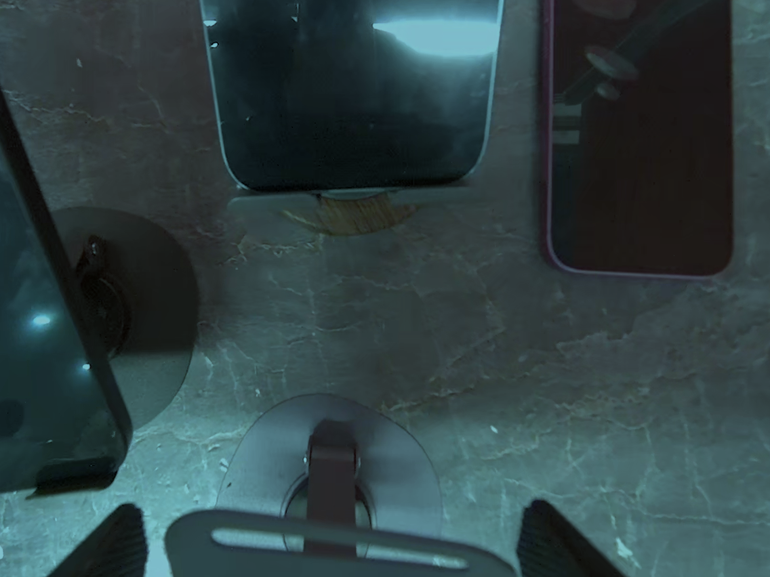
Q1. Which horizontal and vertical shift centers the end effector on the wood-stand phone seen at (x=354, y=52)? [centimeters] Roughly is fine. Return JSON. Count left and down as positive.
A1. {"left_cm": -1, "down_cm": -8}

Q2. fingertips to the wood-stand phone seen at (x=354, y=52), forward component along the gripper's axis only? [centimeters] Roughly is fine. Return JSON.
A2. {"estimate_cm": 6}

